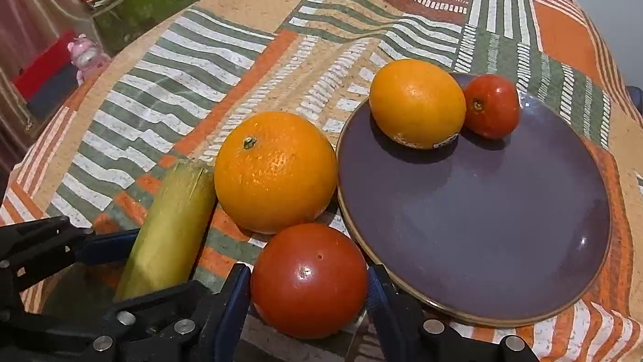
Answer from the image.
Input: When shrinking the frame from the left edge only, which survives the crop longest, the red tomato at (310,280) or the small tomato at (492,105)?
Output: The small tomato
Input: Scanning the photo from top to bottom, which of the small tomato at (492,105) or the red tomato at (310,280) would you reach first?
Output: The small tomato
Input: If a printer prints this photo starting from its bottom edge, which of the small tomato at (492,105) or the large orange at (276,172) gets printed first?
Output: The large orange
Input: If the large orange at (276,172) were turned to face away from the small tomato at (492,105), which way would it face in the image, right or left?
Output: Left
Input: Turn this picture through a full turn: is the purple plate at (476,220) then on the left or right of it?
Output: Right
Input: If this photo were rotated 180 degrees, would the purple plate at (476,220) end up right of centre?
Output: No
